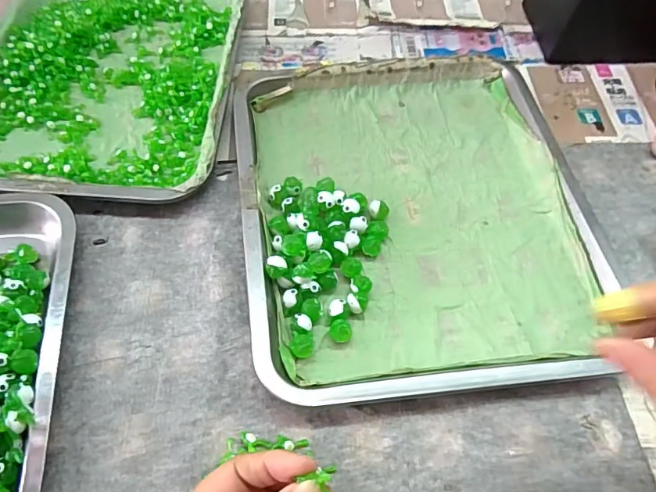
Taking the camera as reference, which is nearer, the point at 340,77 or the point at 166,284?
the point at 166,284

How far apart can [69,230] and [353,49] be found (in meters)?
0.331

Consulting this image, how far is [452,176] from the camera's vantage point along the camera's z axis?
0.418m

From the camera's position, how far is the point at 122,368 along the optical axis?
1.004 feet

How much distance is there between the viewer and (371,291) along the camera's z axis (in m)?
0.352

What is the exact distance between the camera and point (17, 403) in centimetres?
26.1

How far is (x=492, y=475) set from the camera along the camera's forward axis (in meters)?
0.287

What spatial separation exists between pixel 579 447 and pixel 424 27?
41.6 centimetres

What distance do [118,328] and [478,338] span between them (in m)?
0.254

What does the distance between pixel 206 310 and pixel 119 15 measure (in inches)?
13.97

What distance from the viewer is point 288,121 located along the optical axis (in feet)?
1.451

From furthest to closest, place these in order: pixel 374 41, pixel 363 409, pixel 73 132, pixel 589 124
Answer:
1. pixel 374 41
2. pixel 589 124
3. pixel 73 132
4. pixel 363 409

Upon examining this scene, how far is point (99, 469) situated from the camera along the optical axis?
271 mm

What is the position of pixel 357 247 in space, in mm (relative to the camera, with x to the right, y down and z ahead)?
(22, 2, 364)

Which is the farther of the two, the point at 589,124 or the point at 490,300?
the point at 589,124

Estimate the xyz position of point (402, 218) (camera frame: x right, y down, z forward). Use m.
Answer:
(0.058, -0.021, 0.391)

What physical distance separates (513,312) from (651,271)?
0.384 ft

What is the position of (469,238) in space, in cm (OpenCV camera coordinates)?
(10.9, -0.4, 38.3)

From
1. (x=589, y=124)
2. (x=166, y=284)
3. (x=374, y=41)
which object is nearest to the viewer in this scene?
(x=166, y=284)

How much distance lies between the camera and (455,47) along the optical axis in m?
0.517

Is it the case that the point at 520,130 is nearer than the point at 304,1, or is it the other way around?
the point at 520,130

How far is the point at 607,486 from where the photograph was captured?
0.289 m

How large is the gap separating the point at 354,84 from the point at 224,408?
0.316m
